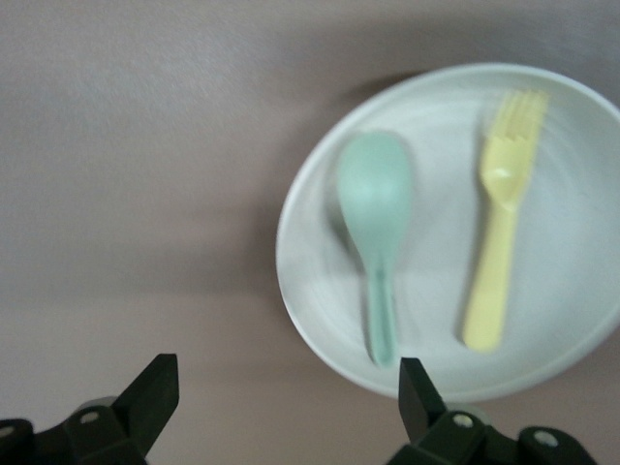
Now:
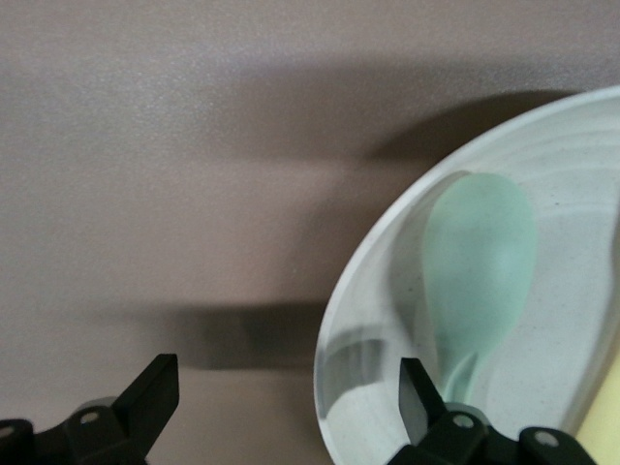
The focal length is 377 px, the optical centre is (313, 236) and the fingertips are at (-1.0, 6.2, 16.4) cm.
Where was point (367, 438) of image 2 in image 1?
[326, 322]
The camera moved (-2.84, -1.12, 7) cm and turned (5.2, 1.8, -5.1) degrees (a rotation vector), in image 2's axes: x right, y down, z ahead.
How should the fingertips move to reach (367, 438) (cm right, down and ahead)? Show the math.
In image 1: (326, 322)
Lens distortion: small
Without the rotation = (326, 322) rotated by (-5.2, -1.8, 5.1) degrees = (305, 359)
Parallax in y = 359 - 438 = -79 px
Pixels from centre = 359 - 236 = 123 px
Depth = (focal length · move down - pixels from centre · move ahead) / parallax = (377 · (-1.12) - 123 · 7) / (-79) = (-422.24 - 861) / (-79) = -1283.24 / (-79) = 16.2 cm
Right of the camera = (x - centre x) · depth / focal length = (367 - 313) · 16.2 / 377 = 2.3 cm
Down from the camera = (y - centre y) · depth / focal length = (438 - 236) · 16.2 / 377 = 8.7 cm
Offset = (right, down, depth) - fingertips = (2.3, 8.7, 16.2) - (-1.0, 6.2, 16.4) = (3.3, 2.5, -0.2) cm
Is that point where the fingertips would close? no
